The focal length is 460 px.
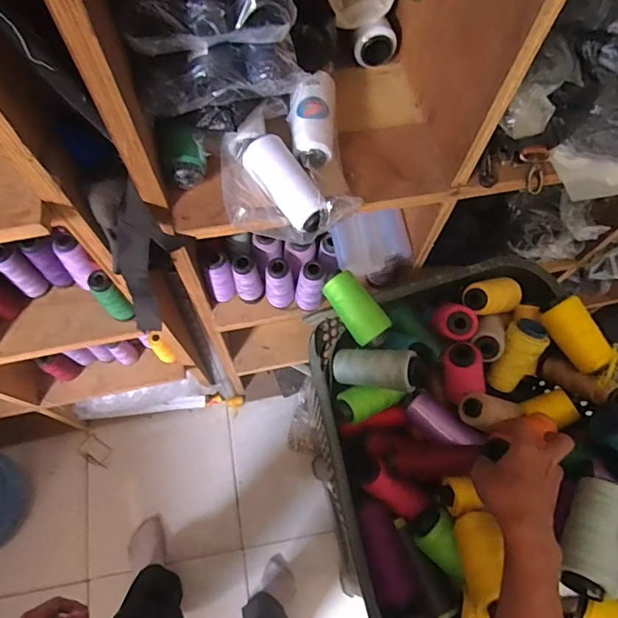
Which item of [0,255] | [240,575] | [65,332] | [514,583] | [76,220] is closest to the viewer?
[514,583]

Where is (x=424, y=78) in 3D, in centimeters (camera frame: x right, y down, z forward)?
(13.7, -27.4, 54.8)

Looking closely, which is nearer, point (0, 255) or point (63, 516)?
point (0, 255)

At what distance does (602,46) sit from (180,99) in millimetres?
465

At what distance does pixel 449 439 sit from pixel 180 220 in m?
0.424

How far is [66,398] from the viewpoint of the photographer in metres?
1.021

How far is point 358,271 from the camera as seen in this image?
677 millimetres

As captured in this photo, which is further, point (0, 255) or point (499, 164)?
point (0, 255)

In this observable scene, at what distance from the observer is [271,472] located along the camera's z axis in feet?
4.233

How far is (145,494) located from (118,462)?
0.117 meters

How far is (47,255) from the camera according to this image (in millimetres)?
703

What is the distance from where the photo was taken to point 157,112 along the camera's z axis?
0.443m

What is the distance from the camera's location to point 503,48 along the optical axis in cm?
38.6

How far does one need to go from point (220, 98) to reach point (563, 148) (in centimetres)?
39.8

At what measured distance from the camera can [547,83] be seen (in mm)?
471

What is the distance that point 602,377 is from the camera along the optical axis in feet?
1.951

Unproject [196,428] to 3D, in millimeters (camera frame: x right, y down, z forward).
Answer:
(-324, 343, 1326)

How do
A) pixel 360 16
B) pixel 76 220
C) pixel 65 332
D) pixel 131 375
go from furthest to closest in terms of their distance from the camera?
1. pixel 131 375
2. pixel 65 332
3. pixel 360 16
4. pixel 76 220

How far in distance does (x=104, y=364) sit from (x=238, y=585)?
66.3 cm

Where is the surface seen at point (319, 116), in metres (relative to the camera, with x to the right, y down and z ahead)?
(0.012, -0.213, 0.511)

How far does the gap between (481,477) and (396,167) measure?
355mm

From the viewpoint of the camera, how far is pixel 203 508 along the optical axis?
127.0 cm

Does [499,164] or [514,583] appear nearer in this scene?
[514,583]
